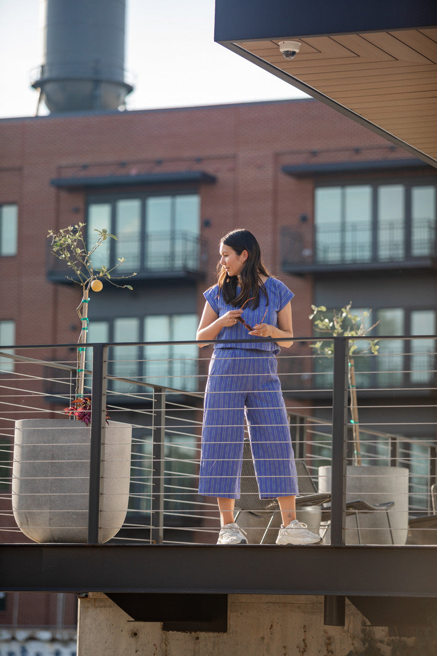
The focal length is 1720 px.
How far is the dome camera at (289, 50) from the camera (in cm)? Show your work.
Opposite edges: (278, 44), (301, 44)
True size ≈ 13.2 cm
Apparent size = 301 − 278 = 23 px
Depth = focal length × true size ÷ apparent size = 1720 × 13.2 ÷ 23 = 987.1 cm
